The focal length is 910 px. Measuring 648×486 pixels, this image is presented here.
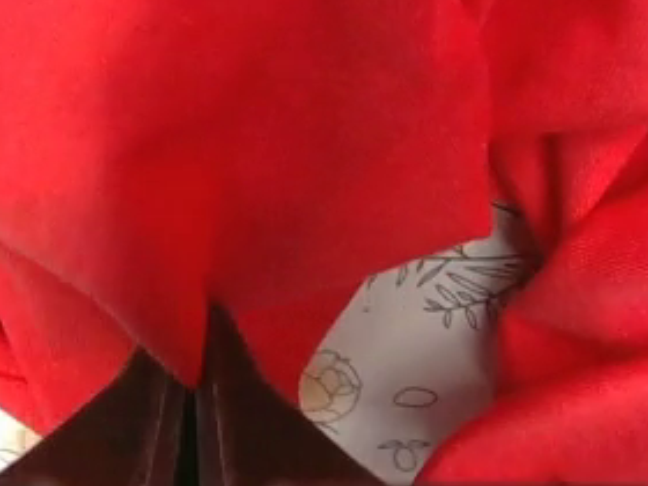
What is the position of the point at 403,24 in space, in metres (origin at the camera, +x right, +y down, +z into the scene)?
(0.010, -0.027, 0.115)

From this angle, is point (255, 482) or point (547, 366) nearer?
point (255, 482)

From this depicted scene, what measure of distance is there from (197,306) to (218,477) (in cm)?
4.5

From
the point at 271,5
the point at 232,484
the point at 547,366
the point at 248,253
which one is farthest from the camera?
the point at 547,366

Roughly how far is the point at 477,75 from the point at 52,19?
58 mm

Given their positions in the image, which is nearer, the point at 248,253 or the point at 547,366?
the point at 248,253

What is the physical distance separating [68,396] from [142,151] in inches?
2.12

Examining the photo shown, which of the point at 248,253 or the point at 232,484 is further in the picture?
the point at 248,253

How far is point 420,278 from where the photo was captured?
0.587ft

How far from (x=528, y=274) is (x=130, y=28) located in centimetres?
10.0

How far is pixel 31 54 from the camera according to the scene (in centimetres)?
9.7

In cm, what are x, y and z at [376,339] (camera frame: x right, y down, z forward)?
(1.0, 1.9, 18.4)

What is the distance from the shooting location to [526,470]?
0.464 feet

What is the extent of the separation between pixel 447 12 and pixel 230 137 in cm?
3.2

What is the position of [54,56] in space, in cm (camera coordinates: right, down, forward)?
(-3.0, -2.1, 9.8)

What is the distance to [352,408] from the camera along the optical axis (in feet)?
0.62

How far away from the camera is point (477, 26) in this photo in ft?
0.41

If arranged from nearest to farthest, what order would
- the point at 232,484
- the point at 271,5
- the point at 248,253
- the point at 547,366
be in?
1. the point at 232,484
2. the point at 271,5
3. the point at 248,253
4. the point at 547,366

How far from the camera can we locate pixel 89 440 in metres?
0.09

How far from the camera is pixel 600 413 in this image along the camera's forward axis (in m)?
0.14

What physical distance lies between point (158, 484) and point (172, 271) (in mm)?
41

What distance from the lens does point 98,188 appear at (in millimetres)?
104

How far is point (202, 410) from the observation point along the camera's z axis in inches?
3.99
